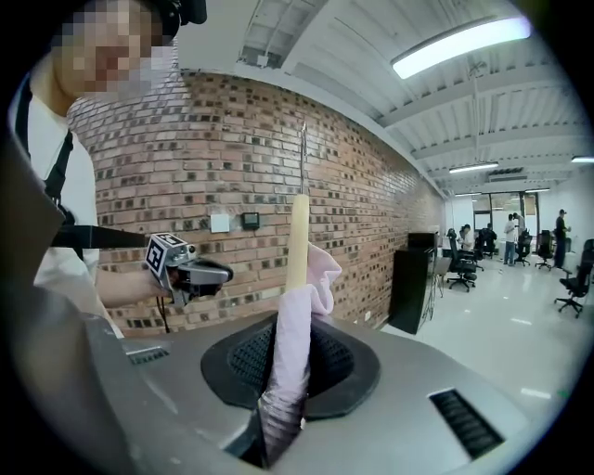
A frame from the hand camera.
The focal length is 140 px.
Prompt: Along the viewing direction, how far away is point (292, 108)?
A: 1558mm B: 920mm
Response: B

Prompt: By what amount is point (247, 109) deeper than point (187, 206)?
A: 122mm B: 226mm
Response: A

Prompt: is point (174, 231) further away than 250mm from cam
A: No B: Yes
Response: B

Prompt: Roughly how far is point (402, 152) from point (292, 108) in the actual scene?
A: 10867mm B: 5023mm C: 1073mm D: 2321mm
Response: D

Prompt: Which is the more distant of point (379, 211) and point (211, 180)?
A: point (211, 180) B: point (379, 211)
Response: B

